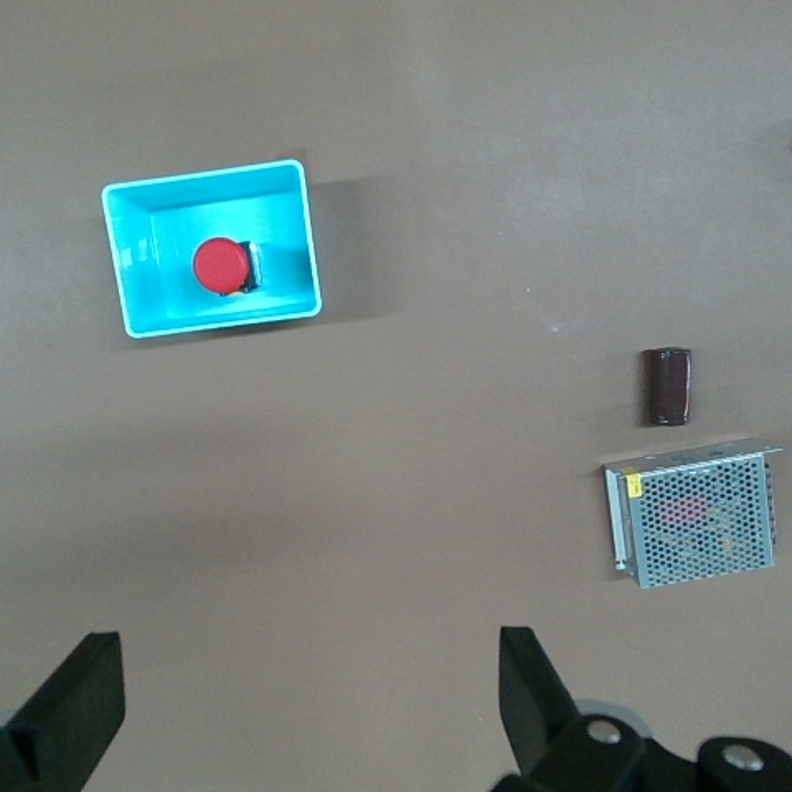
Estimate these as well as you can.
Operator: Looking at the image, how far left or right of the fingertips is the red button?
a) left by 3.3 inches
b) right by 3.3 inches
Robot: a
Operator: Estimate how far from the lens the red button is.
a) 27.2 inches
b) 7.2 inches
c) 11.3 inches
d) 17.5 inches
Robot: d
